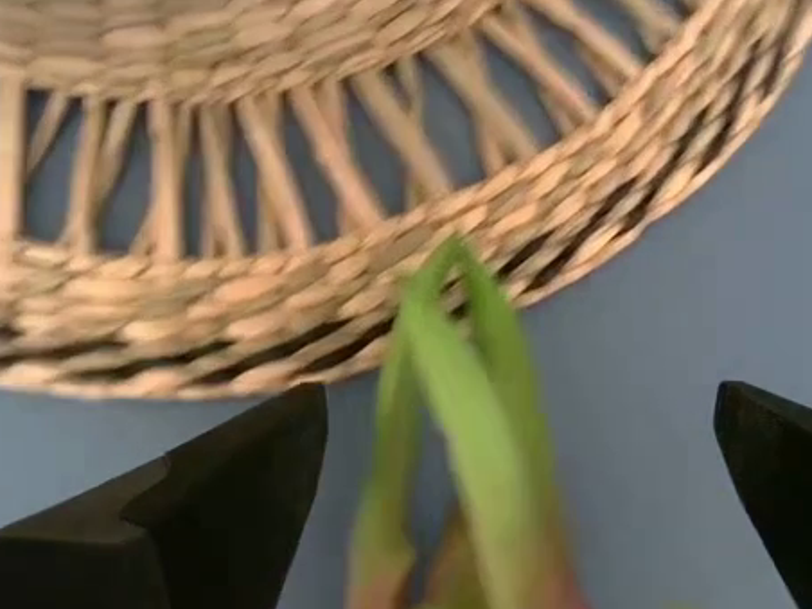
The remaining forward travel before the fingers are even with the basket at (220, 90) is 4 cm.
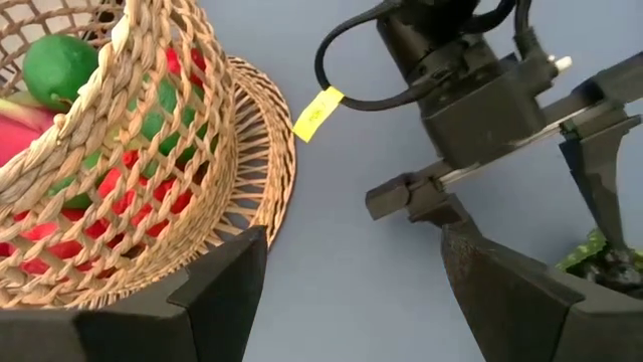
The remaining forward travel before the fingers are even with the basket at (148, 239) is 11 cm.
